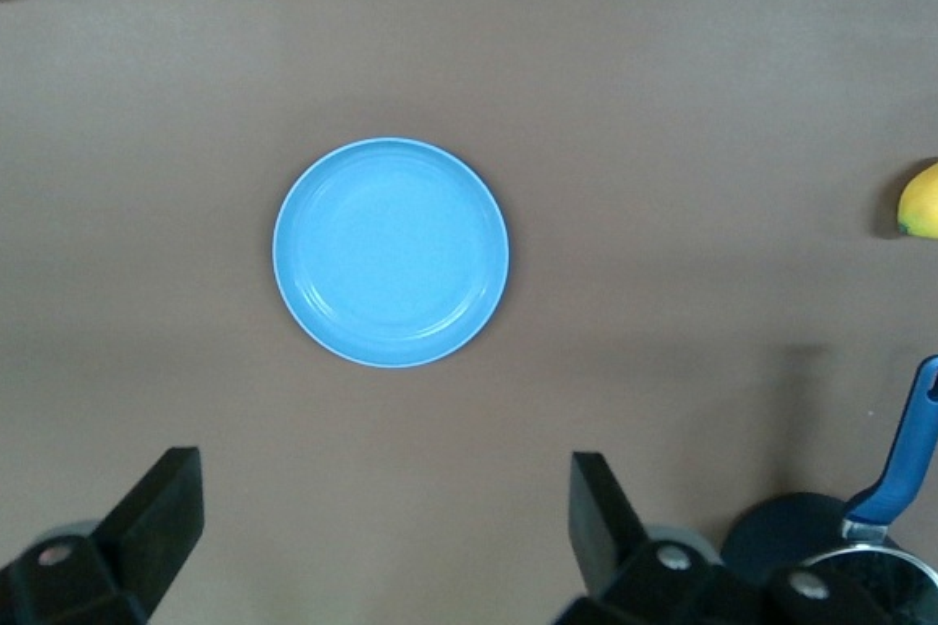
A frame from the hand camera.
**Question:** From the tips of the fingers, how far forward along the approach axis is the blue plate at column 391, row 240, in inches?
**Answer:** About 15.0 inches.

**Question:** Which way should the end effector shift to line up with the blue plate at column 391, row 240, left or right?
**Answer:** Left.

